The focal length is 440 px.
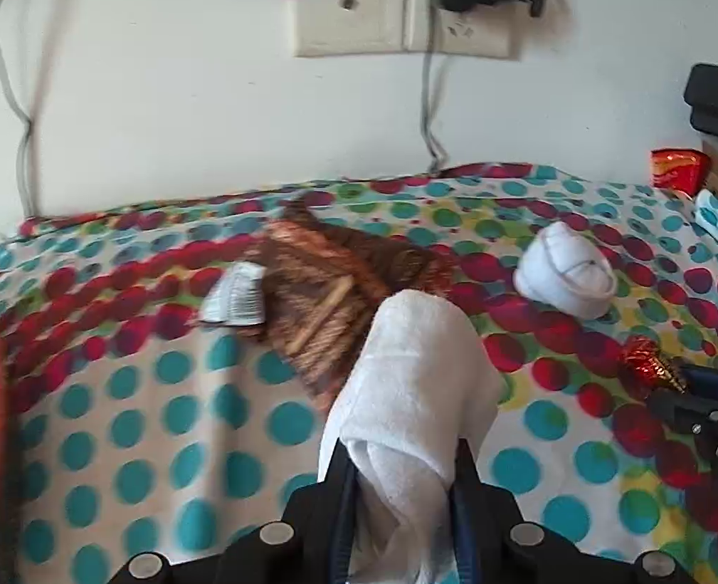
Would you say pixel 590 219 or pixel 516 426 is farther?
pixel 590 219

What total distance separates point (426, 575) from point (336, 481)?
1.32 inches

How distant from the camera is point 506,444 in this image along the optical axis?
195 millimetres

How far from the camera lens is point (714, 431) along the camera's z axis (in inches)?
5.68

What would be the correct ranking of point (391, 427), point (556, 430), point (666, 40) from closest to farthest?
1. point (391, 427)
2. point (556, 430)
3. point (666, 40)

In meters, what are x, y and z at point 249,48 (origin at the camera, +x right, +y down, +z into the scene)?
(-0.090, -0.194, 0.302)

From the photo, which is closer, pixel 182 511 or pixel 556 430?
pixel 182 511

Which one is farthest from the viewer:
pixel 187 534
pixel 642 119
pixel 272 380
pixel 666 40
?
pixel 642 119

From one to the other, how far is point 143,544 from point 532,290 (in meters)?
0.256

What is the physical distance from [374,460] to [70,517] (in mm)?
187

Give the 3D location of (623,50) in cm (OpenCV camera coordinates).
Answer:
(23.5, -23.2, 30.4)

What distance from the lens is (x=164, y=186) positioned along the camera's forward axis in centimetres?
37.3

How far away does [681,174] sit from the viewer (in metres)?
0.380

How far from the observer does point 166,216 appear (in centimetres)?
36.2

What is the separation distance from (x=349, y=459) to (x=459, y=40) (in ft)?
1.074

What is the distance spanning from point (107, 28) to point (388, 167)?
0.934 ft

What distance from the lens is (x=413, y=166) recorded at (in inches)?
15.27

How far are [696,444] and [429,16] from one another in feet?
1.133

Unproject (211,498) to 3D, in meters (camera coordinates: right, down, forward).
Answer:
(-0.067, 0.088, 0.169)

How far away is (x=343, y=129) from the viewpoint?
35.9 cm

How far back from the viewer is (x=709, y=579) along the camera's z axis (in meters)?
0.122

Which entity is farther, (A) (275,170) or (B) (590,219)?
(A) (275,170)

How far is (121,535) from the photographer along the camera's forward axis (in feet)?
0.532
